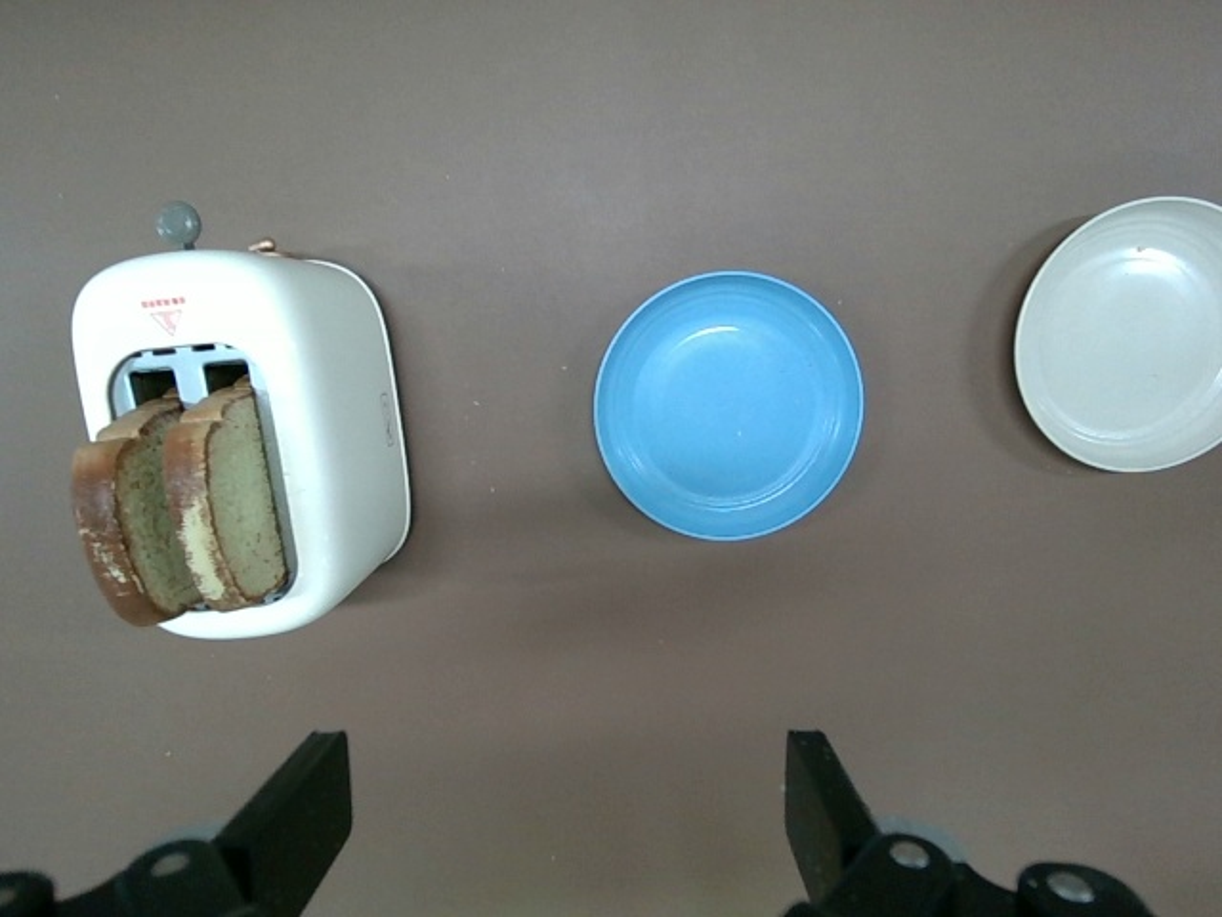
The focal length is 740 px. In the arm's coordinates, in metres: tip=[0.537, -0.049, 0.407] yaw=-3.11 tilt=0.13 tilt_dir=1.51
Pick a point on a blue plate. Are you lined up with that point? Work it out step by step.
Blue plate: pixel (728, 392)
Where the gripper would land: (609, 434)
Error right in the picture ≈ 0.090 m
Error up in the picture ≈ 0.028 m
Picture right, in the arm's axes = (cos(yaw), sin(yaw)) = (cos(-3.11), sin(-3.11)) = (-1.000, -0.032)
Picture up, in the arm's axes = (-sin(yaw), cos(yaw)) = (0.032, -1.000)
Move = error right × picture right + error up × picture up = 0.090 × (-1.000, -0.032) + 0.028 × (0.032, -1.000) = (-0.089, -0.031) m
Target = tip + move = (0.537, -0.049) + (-0.089, -0.031) = (0.448, -0.080) m
Distance to move = √((-0.089)² + (-0.031)²) = 0.094 m
Lined up (within 0.02 m)? 0.094 ≥ 0.02, so no
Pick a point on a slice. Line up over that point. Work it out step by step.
Slice: pixel (125, 526)
Where the gripper would land: (609, 434)
Error right in the picture ≈ -0.227 m
Error up in the picture ≈ -0.001 m
Picture right, in the arm's axes = (cos(yaw), sin(yaw)) = (cos(-3.11), sin(-3.11)) = (-1.000, -0.032)
Picture up, in the arm's axes = (-sin(yaw), cos(yaw)) = (0.032, -1.000)
Move = error right × picture right + error up × picture up = -0.227 × (-1.000, -0.032) + (-0.001) × (0.032, -1.000) = (0.227, 0.008) m
Target = tip + move = (0.537, -0.049) + (0.227, 0.008) = (0.764, -0.041) m
Distance to move = √(0.227² + 0.008²) = 0.227 m
Lined up before the move (within 0.02 m)? 0.227 ≥ 0.02, so no
